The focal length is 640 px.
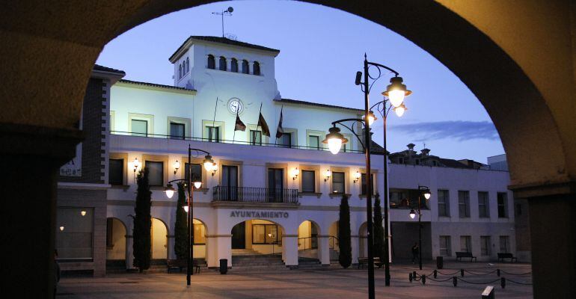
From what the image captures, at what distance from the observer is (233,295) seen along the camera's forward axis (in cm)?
2061

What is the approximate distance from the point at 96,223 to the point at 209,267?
802 centimetres

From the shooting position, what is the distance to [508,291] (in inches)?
906

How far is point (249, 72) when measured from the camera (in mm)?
42250

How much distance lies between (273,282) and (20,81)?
2335cm

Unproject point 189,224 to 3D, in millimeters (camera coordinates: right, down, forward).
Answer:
(-3682, 2814, 24078)

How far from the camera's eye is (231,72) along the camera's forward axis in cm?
4150

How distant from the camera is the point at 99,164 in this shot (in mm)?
29547

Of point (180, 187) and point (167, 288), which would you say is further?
point (180, 187)

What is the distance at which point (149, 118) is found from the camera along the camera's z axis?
128 feet

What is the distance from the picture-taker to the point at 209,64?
135ft

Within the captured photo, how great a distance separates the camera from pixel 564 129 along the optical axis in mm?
6352

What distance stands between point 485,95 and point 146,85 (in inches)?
1334

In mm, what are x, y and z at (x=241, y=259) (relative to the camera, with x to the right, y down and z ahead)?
(-2682, 6287, 36906)

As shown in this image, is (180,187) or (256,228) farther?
(256,228)

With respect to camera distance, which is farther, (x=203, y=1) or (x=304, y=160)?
(x=304, y=160)

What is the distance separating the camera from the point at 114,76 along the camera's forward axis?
3038 centimetres

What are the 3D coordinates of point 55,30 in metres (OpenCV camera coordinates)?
(-1.51, -0.78, 4.20)

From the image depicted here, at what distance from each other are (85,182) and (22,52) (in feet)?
86.0

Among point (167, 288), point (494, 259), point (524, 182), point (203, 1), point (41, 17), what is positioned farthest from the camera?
point (494, 259)

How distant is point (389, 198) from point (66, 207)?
24.6 meters

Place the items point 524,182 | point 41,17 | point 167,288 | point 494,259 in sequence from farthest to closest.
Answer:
point 494,259 → point 167,288 → point 524,182 → point 41,17

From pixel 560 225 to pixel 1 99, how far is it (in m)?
5.22
